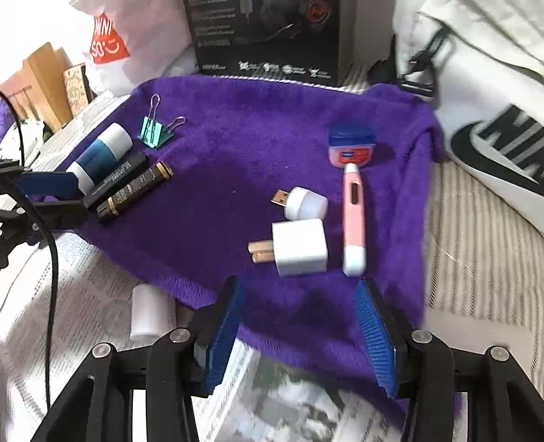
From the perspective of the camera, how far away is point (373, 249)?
16.9cm

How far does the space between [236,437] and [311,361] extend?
0.071 meters

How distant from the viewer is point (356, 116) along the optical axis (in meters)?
0.223

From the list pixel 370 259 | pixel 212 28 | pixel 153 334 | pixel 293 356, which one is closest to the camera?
pixel 293 356

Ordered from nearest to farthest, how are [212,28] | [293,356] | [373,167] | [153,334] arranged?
[293,356]
[153,334]
[373,167]
[212,28]

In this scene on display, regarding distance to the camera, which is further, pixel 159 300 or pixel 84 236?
pixel 84 236

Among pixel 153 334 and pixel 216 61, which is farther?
pixel 216 61

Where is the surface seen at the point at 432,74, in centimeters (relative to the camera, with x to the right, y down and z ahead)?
(12.1, -11.3, 16.3)

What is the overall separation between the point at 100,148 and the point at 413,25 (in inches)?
12.08

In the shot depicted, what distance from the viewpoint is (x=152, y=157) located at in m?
0.255

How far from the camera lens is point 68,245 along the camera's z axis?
8.35 inches

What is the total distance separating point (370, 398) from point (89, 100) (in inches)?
35.32

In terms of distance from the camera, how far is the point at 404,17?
164 millimetres

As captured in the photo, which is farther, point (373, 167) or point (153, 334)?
point (373, 167)

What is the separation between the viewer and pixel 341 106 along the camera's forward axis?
22.6 cm

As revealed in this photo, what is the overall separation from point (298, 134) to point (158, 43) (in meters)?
0.257

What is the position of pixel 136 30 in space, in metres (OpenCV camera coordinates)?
(-0.186, -0.244, 0.263)

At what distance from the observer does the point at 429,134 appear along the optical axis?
0.184 meters

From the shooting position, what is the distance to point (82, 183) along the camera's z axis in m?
0.221

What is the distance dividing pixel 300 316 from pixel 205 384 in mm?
94

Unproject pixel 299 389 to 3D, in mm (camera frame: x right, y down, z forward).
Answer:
(13, 94, 132)

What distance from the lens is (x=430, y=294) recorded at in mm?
150

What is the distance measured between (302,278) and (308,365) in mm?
61
